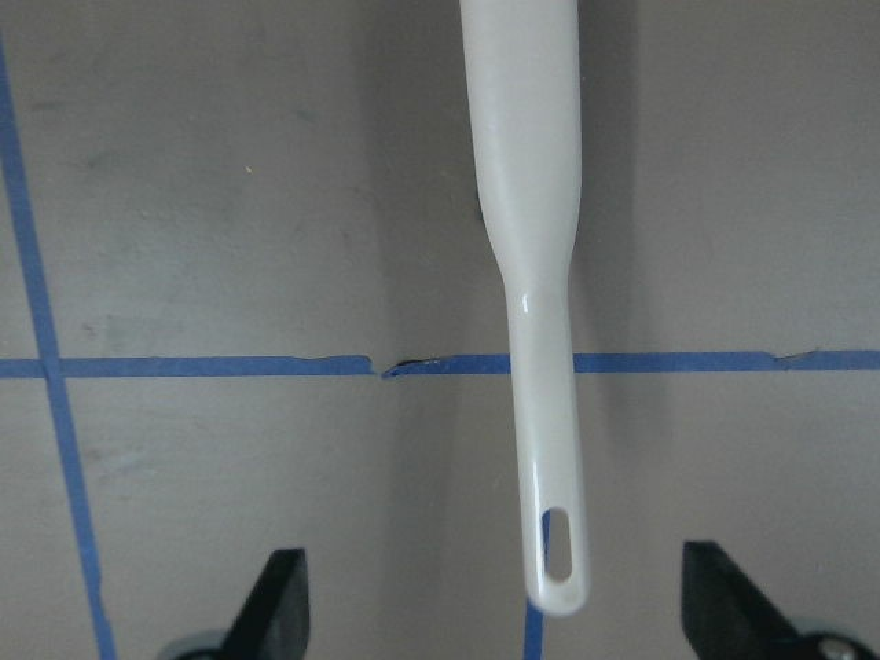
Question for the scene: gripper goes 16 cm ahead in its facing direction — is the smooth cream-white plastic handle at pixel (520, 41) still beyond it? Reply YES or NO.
NO

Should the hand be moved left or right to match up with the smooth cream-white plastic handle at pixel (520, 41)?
right

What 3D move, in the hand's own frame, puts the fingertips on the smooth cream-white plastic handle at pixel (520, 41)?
right 1.4 cm, up 15.1 cm and forward 7.7 cm

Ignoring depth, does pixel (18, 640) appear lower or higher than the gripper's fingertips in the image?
lower

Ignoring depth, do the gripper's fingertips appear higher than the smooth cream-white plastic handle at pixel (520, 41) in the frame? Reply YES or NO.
NO

